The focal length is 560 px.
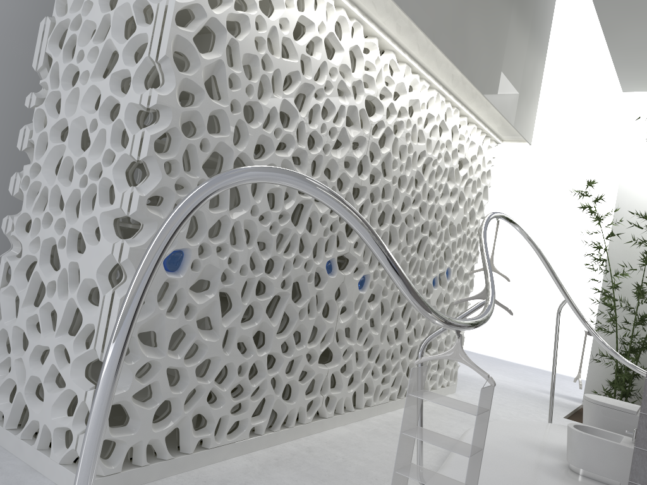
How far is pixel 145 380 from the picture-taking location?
296 cm

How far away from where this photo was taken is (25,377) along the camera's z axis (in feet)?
10.4

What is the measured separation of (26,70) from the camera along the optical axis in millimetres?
4421

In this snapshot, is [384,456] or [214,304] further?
[384,456]

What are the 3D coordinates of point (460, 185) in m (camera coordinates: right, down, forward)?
(1.52, -0.63, 6.21)

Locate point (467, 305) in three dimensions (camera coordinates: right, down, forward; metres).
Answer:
(1.76, 0.77, 6.82)

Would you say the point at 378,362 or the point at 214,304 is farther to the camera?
the point at 378,362

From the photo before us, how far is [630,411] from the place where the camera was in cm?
436

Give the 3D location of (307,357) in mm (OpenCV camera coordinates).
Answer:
(-123, 878, 4292)

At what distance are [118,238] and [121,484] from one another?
1.27m

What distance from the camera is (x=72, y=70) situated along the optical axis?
326 centimetres

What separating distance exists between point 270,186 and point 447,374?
4.06 meters

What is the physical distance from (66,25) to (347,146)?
2013 mm

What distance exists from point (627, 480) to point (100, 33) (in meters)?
4.40

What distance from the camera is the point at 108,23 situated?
313 centimetres

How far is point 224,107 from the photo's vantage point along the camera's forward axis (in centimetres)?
313

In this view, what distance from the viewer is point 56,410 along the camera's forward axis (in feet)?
9.65

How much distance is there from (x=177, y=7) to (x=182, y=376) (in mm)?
1971

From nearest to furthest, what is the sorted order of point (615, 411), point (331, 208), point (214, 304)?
point (331, 208) < point (214, 304) < point (615, 411)

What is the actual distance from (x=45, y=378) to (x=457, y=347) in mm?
2175

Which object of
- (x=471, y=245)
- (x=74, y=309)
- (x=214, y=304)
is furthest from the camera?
(x=471, y=245)

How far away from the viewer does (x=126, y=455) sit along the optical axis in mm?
3097

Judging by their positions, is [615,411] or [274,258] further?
[615,411]
